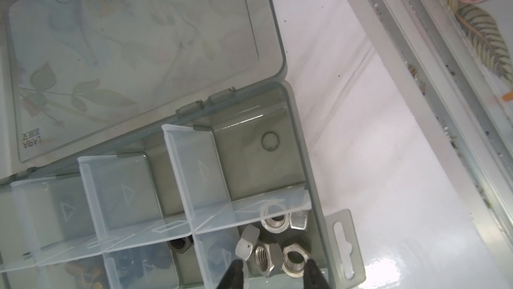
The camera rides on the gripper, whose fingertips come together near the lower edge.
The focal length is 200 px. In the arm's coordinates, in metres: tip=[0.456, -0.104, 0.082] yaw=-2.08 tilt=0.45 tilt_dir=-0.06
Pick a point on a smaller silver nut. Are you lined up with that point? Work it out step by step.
Smaller silver nut: at (277, 223)
Where the gripper would land: (288, 228)
Offset right in the image ≈ -0.010 m
Offset up in the image ≈ 0.003 m
Image right, in the arm's axes = (cos(yaw), sin(yaw)) = (cos(-2.08), sin(-2.08)) = (-0.487, -0.873)
Image up, in the arm's axes = (-sin(yaw), cos(yaw)) = (0.873, -0.487)
Move = offset right * image right + offset up * image up = -0.010 * (-0.487, -0.873) + 0.003 * (0.873, -0.487) = (0.007, 0.007) m
New position = tip + move = (0.456, -0.104) + (0.007, 0.007) = (0.463, -0.097) m
Length of the move = sqrt(0.007^2 + 0.007^2) = 0.010 m
Lined up (within 0.02 m)? 0.010 < 0.02, so yes
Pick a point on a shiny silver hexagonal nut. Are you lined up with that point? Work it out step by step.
Shiny silver hexagonal nut: at (250, 234)
Where the gripper would land: (288, 228)
Offset right in the image ≈ -0.029 m
Offset up in the image ≈ -0.005 m
Image right, in the arm's axes = (cos(yaw), sin(yaw)) = (cos(-2.08), sin(-2.08)) = (-0.487, -0.873)
Image up, in the arm's axes = (-sin(yaw), cos(yaw)) = (0.873, -0.487)
Move = offset right * image right + offset up * image up = -0.029 * (-0.487, -0.873) + (-0.005) * (0.873, -0.487) = (0.010, 0.028) m
New position = tip + move = (0.456, -0.104) + (0.010, 0.028) = (0.466, -0.076) m
Length of the move = sqrt(0.010^2 + 0.028^2) = 0.030 m
Lined up (within 0.02 m)? 0.030 >= 0.02, so no
